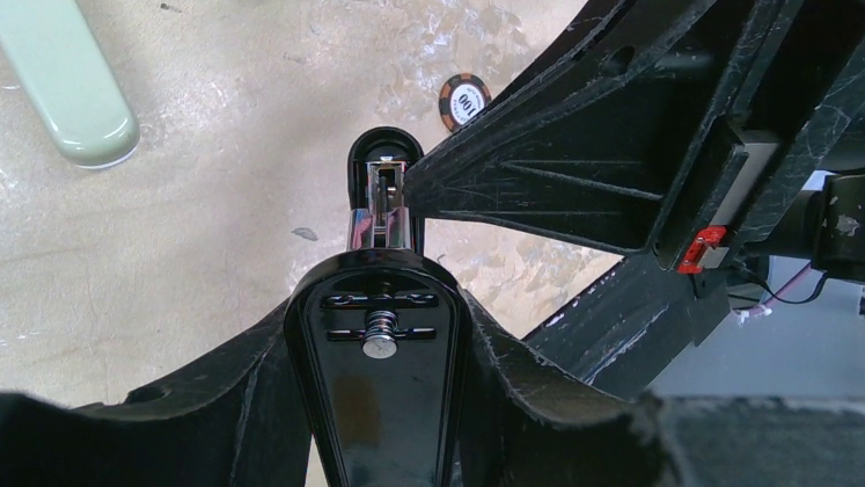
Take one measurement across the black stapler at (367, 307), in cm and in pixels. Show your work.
Actual size ~ 4.0 cm
Edge pixels: (287, 307), (468, 307)
Size in the image = 468 - 287 = 181 px
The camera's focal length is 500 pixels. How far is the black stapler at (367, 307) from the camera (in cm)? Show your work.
Distance from the camera = focal length * actual size / size in the image = 500 * 4.0 / 181 = 11.0 cm
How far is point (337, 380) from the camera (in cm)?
11.8
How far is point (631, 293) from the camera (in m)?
0.41
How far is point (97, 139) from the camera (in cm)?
17.2
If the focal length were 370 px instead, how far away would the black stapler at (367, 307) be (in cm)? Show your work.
Distance from the camera = focal length * actual size / size in the image = 370 * 4.0 / 181 = 8.2 cm
